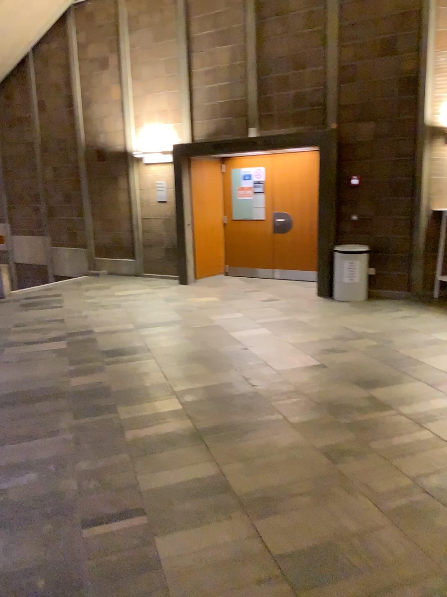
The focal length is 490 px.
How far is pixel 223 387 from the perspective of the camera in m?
3.86

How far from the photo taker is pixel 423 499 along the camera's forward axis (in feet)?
7.97

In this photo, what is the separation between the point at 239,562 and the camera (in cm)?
205

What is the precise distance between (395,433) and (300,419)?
60cm

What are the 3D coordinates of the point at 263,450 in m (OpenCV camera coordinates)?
(0.24, 0.93, 2.92)

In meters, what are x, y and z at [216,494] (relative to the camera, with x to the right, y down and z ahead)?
(-0.03, 1.02, 2.50)

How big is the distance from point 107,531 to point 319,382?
6.96 feet

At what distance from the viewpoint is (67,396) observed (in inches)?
148

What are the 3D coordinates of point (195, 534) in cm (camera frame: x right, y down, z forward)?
(-12, 108, 222)

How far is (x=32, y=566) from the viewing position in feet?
6.77

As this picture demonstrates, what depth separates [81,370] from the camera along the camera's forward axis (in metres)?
4.27

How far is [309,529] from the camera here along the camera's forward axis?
7.31 ft

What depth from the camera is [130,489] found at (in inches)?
101

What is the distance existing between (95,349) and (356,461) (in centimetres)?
287

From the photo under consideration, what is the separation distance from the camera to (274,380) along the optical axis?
13.0ft

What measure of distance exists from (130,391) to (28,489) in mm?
1281

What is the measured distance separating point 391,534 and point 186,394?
189cm
